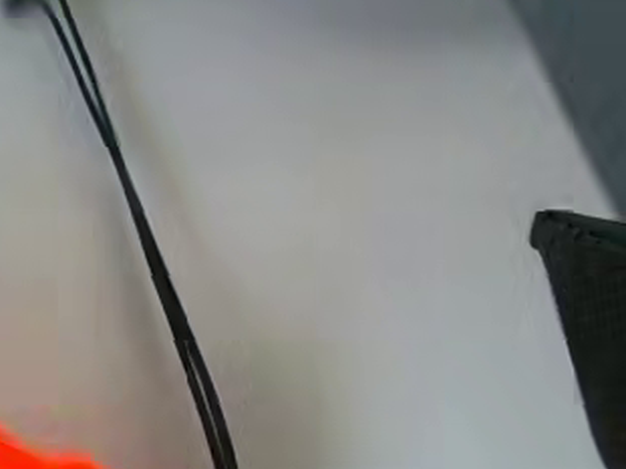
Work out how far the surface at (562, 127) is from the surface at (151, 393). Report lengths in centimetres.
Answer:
approximately 14.3cm
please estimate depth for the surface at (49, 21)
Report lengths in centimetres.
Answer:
approximately 23.2cm
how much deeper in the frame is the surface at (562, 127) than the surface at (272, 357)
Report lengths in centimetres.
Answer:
approximately 6.2cm
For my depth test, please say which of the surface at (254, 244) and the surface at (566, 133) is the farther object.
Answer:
the surface at (566, 133)
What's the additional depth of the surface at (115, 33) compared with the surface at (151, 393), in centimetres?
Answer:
approximately 6.5cm
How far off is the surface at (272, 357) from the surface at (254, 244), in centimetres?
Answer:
approximately 3.1cm
